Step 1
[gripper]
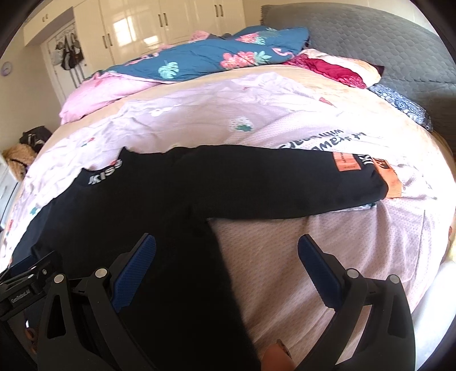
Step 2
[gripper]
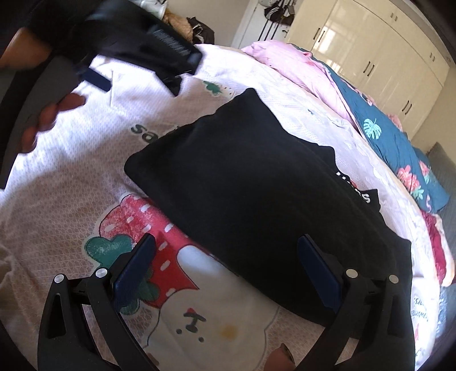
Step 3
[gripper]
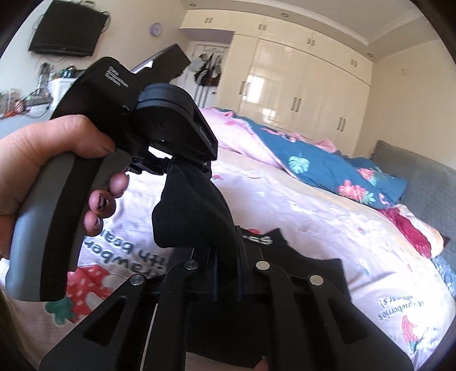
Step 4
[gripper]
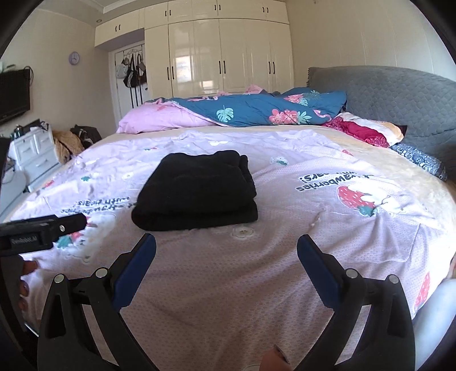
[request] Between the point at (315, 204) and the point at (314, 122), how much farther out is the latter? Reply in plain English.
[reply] By about 75.8 cm.
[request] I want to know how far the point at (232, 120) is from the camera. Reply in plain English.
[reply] Maybe 102.4 cm.
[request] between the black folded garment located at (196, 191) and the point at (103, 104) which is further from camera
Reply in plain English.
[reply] The point at (103, 104) is deeper.
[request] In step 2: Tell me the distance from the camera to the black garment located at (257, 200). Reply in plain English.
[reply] The depth is 14.8 cm.
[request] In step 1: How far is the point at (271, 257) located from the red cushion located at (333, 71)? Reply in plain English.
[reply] Just about 95.4 cm.
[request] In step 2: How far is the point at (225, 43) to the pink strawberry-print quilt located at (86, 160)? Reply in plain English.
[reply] Looks like 337.3 cm.
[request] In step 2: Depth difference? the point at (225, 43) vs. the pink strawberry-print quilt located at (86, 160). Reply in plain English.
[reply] That's about 221.7 cm.
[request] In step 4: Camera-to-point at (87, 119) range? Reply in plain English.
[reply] I'd say 197.2 cm.
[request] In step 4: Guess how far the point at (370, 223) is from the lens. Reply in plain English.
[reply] Roughly 21.6 cm.
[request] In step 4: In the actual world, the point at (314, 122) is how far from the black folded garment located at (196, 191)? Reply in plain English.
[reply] Close to 111.6 cm.
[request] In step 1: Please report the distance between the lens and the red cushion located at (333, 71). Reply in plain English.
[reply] It's 62.5 cm away.
